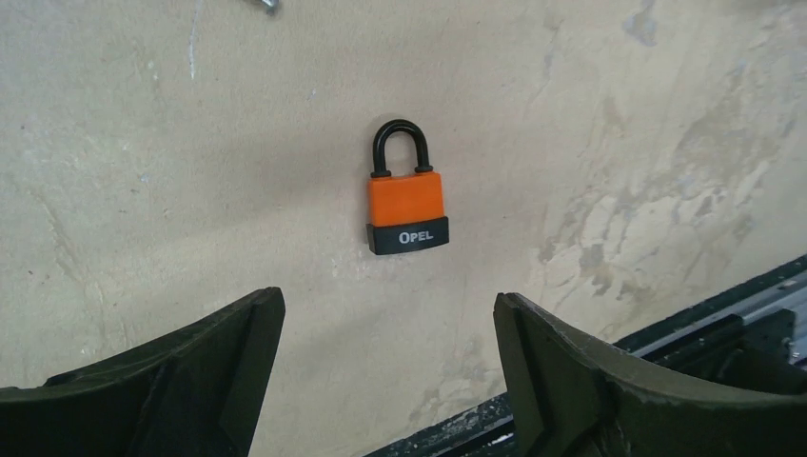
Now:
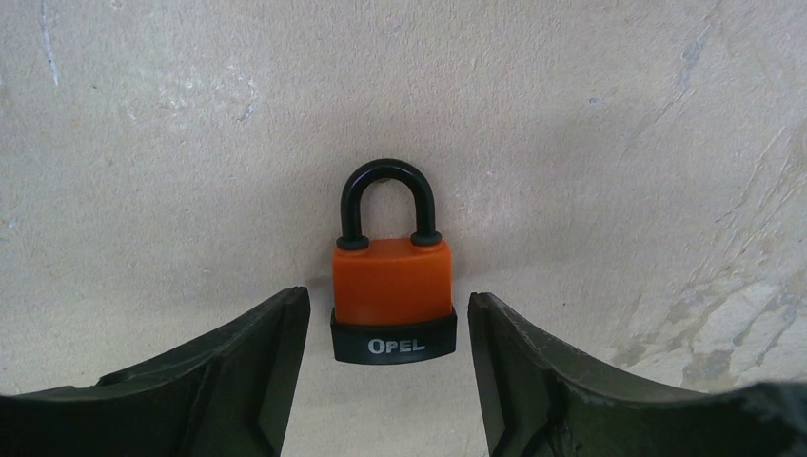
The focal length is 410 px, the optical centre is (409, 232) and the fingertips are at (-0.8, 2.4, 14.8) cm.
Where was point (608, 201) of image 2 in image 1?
[519, 145]
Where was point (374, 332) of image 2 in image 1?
[402, 228]
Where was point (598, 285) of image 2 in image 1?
[521, 202]
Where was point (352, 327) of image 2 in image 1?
[386, 227]
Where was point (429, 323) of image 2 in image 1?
[434, 220]
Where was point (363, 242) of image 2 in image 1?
[387, 172]
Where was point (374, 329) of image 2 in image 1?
[401, 226]
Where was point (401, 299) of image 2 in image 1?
[417, 202]
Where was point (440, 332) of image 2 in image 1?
[441, 227]
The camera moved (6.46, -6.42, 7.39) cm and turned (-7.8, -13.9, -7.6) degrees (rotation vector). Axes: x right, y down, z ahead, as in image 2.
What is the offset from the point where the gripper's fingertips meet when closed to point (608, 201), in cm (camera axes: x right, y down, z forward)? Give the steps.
Match in image 1: (519, 145)
Lens distortion: small
Without the rotation = (519, 145) rotated by (7.8, 13.9, 7.6) degrees = (659, 96)
Parallax in y = 96 - 201 = -105 px
Pixels from centre = 96 - 232 = -136 px
Depth = (focal length · move down - pixels from centre · move ahead) / parallax = (410 · (-6.42) - (-136) · 7.39) / (-105) = (-2632.2 - (-1005.04)) / (-105) = -1627.16 / (-105) = 15.5 cm
Right of the camera = (x - centre x) · depth / focal length = (608 - 409) · 15.5 / 410 = 7.5 cm
Down from the camera = (y - centre y) · depth / focal length = (201 - 232) · 15.5 / 410 = -1.2 cm
From the fingertips = (right, down, depth) - fingertips = (7.5, -1.2, 15.5) - (-0.8, 2.4, 14.8) = (8.3, -3.6, 0.7) cm
Between the fingers? no
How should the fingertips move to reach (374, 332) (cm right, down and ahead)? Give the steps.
Match in image 1: (402, 228)
Lens distortion: small
Without the rotation = (402, 228) rotated by (7.8, 13.9, 7.6) degrees = (508, 177)
Parallax in y = 177 - 332 = -155 px
Pixels from centre = 177 - 232 = -55 px
Depth = (focal length · move down - pixels from centre · move ahead) / parallax = (410 · (-6.42) - (-55) · 7.39) / (-155) = (-2632.2 - (-406.45)) / (-155) = -2225.75 / (-155) = 14.4 cm
Right of the camera = (x - centre x) · depth / focal length = (374 - 409) · 14.4 / 410 = -1.2 cm
Down from the camera = (y - centre y) · depth / focal length = (332 - 232) · 14.4 / 410 = 3.5 cm
From the fingertips = (right, down, depth) - fingertips = (-1.2, 3.5, 14.4) - (-0.8, 2.4, 14.8) = (-0.4, 1.1, -0.4) cm
Between the fingers? yes
